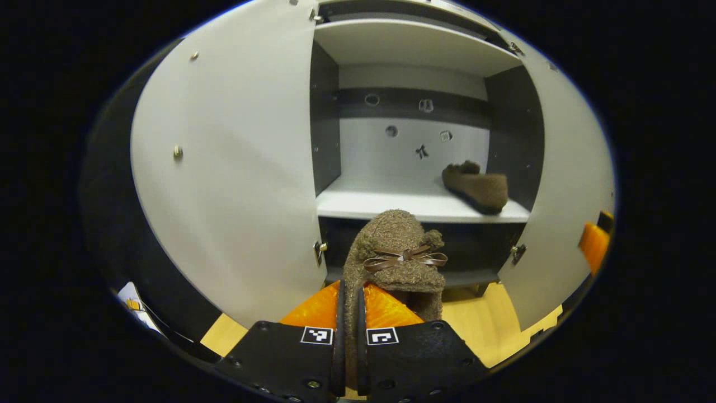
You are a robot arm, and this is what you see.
Is the point at x=392, y=286 out past 0.3 metres from the camera?
[A] No [B] Yes
[A]
Is the point at x=457, y=115 nearer to the camera than the point at x=363, y=328, or the other way round?
[A] the point at x=363, y=328 [B] the point at x=457, y=115
[A]
Where along the depth axis is the point at x=356, y=134, counting from the camera?
[A] 0.854 metres [B] 0.556 metres
[B]
Does the camera see the point at x=255, y=165 at a greater distance than the point at x=369, y=88?
[A] No [B] Yes
[A]
I need the actual distance from the point at x=448, y=84 to the point at x=255, y=165, not the on-screen one.
[A] 0.136 metres [B] 0.292 metres [C] 0.629 metres
[C]
Tell me how far into the scene the point at x=448, y=84 sits, measured from the camera.
[A] 0.412 metres [B] 2.043 metres [C] 0.702 metres [D] 1.198 metres
[A]
Can you estimate how far the point at x=457, y=115 is from the point at x=369, y=88?
[A] 0.476 metres [B] 0.732 metres [C] 0.201 metres [D] 0.310 metres
[D]
